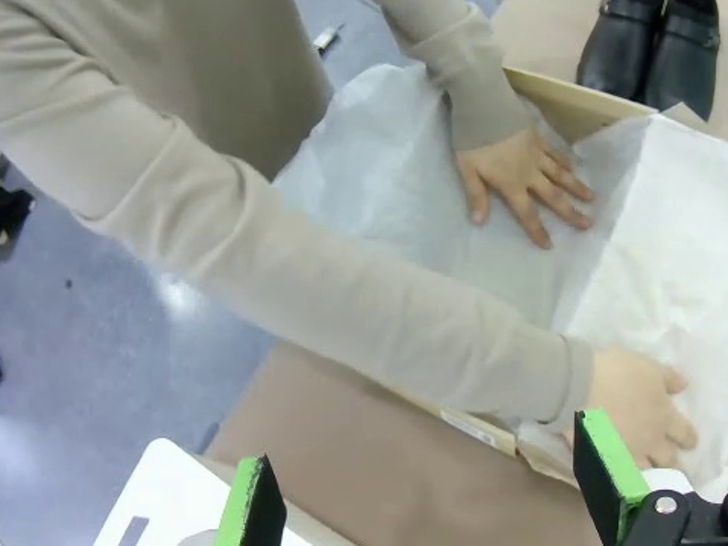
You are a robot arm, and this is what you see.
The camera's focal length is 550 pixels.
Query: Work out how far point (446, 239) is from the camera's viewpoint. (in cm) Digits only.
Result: 55.7
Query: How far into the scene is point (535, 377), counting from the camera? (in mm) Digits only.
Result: 360
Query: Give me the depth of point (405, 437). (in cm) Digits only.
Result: 52.7
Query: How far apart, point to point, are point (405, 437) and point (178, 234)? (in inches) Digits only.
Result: 12.0
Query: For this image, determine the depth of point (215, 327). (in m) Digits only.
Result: 1.797
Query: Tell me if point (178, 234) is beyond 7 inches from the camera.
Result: Yes
